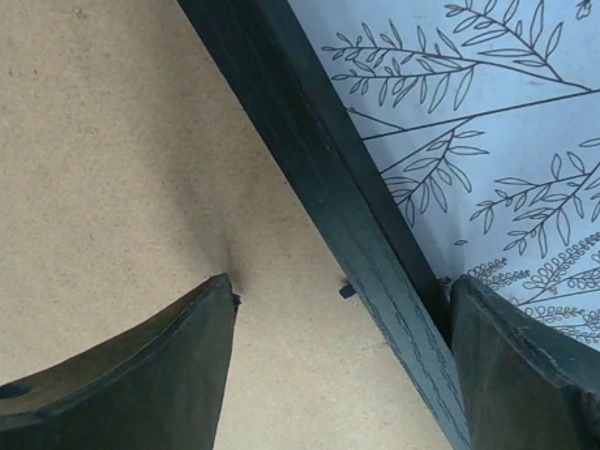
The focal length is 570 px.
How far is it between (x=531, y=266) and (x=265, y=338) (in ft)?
0.254

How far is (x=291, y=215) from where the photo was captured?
0.466ft

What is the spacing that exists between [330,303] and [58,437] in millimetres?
99

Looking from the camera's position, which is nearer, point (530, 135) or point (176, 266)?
point (530, 135)

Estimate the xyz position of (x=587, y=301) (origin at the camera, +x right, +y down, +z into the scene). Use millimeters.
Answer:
(74, 20, 140)

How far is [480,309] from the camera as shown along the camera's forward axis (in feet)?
0.370

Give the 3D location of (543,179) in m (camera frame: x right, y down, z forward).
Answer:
(0.056, -0.010, 0.125)

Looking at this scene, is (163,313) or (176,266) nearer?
(163,313)

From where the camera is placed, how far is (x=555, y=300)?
142 millimetres

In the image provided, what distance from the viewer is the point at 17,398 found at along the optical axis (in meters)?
0.075

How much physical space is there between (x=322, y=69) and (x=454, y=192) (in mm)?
42

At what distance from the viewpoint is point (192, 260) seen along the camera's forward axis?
15.7cm

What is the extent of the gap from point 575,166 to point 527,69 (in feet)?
0.083

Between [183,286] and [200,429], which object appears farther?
[183,286]

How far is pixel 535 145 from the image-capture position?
0.121 m

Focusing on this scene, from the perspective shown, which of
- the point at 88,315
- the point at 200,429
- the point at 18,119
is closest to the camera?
the point at 200,429

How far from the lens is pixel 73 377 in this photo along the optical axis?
3.33 inches

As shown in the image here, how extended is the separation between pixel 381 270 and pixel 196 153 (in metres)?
0.054

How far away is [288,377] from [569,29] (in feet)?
0.402

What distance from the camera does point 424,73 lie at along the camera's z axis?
119 mm

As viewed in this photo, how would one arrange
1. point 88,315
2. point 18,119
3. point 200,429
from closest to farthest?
1. point 200,429
2. point 18,119
3. point 88,315

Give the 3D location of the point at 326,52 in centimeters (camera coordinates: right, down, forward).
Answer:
(0.6, -3.8, 12.3)

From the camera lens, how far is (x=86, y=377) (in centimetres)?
8.4
